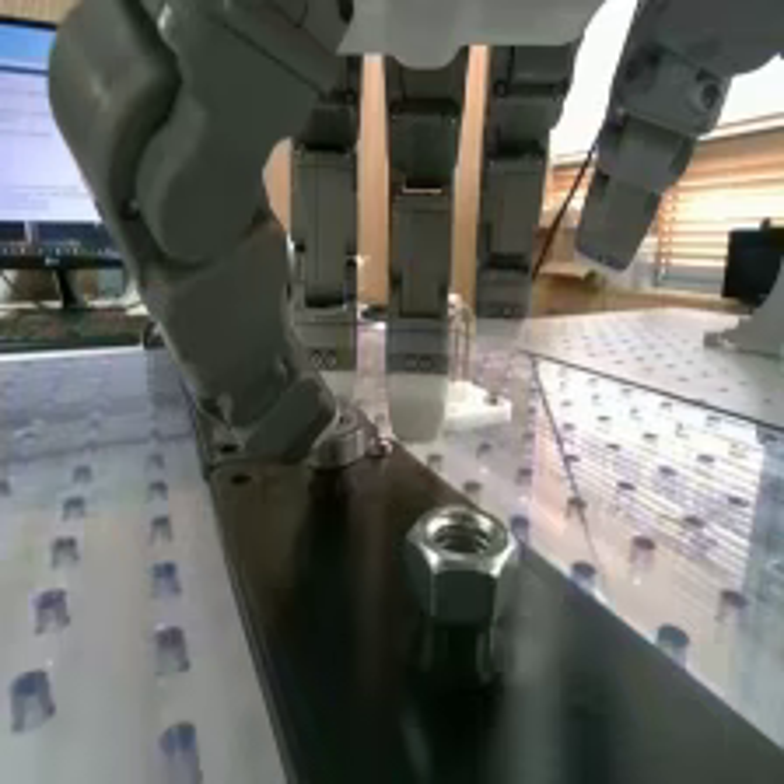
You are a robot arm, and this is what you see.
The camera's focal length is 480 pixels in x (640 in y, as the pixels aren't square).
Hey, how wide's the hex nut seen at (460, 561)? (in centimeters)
1.9 centimeters

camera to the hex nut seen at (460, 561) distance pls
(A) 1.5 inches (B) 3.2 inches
(B) 3.2 inches

